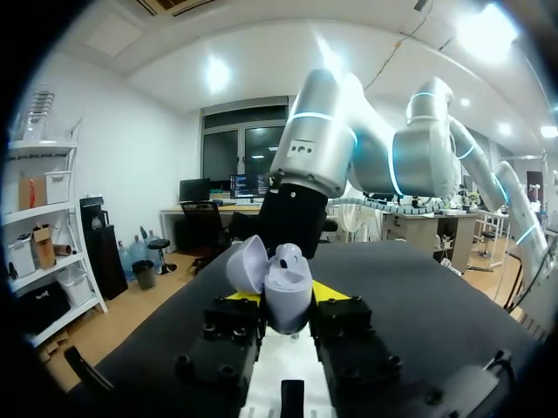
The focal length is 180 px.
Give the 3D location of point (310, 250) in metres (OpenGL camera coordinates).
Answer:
(0.026, -0.041, -0.196)

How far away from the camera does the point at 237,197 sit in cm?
255.2

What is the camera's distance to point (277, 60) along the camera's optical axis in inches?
63.79

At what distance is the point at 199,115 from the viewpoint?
2.88m

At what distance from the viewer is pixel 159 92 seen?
69.19 inches

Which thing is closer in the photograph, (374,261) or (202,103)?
(374,261)

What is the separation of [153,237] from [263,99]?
2765mm

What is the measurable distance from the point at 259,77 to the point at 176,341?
275.3 cm

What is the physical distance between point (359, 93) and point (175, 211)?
2621 millimetres

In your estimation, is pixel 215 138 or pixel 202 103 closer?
pixel 202 103

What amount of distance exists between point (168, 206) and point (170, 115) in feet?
5.01

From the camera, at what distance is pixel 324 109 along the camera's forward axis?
0.19 metres

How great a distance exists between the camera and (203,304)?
0.959ft

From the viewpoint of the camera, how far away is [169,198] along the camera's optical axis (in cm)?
248.1

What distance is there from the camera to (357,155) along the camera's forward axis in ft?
0.72

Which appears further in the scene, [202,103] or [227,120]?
[227,120]

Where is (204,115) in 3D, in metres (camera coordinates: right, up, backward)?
(-1.573, 1.856, -2.877)

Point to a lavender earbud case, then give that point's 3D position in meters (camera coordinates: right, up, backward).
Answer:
[288,292], at (0.000, -0.039, -0.085)
